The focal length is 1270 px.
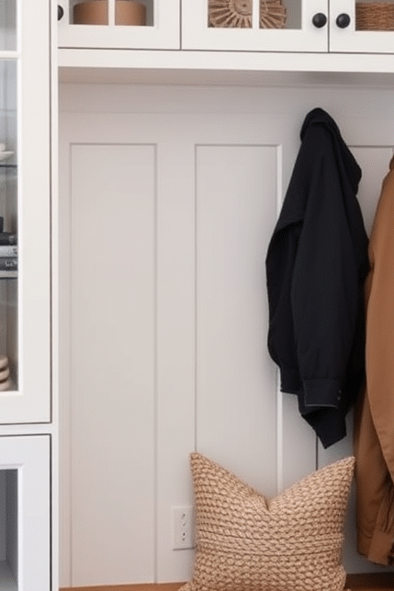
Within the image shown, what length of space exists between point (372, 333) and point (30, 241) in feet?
2.90

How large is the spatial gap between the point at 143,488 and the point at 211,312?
477 millimetres

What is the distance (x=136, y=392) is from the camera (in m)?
3.18

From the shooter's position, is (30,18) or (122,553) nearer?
(30,18)

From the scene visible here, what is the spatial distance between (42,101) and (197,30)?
416mm

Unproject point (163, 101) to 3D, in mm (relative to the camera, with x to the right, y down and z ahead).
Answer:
(-85, -481, 3147)

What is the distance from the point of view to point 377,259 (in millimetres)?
3094

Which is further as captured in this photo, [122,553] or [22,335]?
[122,553]

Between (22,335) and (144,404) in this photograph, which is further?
(144,404)

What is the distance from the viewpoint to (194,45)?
9.31ft

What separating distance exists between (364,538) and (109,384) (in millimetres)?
740

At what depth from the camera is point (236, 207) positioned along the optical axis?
3.22 m

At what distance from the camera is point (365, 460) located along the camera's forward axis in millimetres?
3129

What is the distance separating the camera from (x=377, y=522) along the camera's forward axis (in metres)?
3.13

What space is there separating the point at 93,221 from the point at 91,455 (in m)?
0.58

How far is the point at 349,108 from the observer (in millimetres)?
3271

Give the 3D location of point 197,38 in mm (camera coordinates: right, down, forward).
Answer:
(0, -576, 2839)

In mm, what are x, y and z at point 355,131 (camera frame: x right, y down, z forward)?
(408, -421, 3276)

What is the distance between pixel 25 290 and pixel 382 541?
1130 mm

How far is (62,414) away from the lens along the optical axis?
313 centimetres

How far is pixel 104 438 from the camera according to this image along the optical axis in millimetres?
3159
